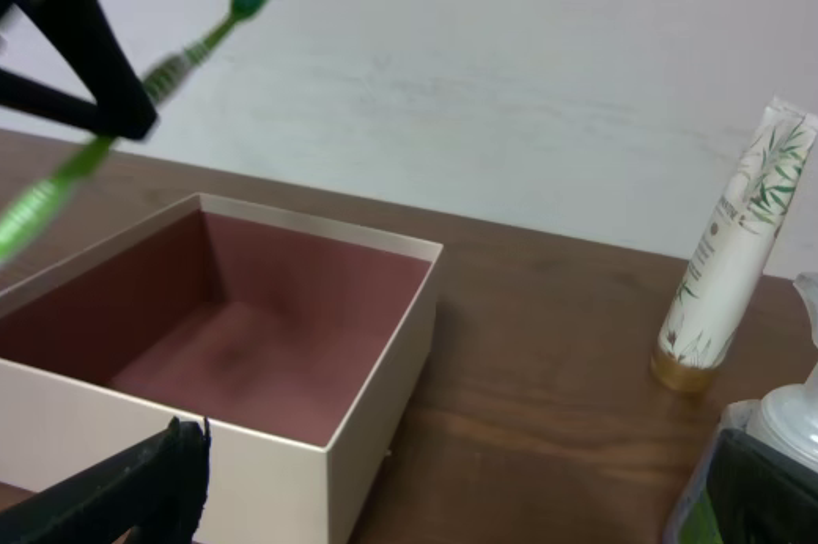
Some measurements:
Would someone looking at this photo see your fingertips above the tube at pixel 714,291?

No

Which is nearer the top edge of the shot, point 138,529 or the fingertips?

The fingertips

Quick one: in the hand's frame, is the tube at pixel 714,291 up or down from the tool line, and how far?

7.5 cm down

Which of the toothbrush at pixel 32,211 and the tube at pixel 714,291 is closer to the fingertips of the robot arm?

The toothbrush

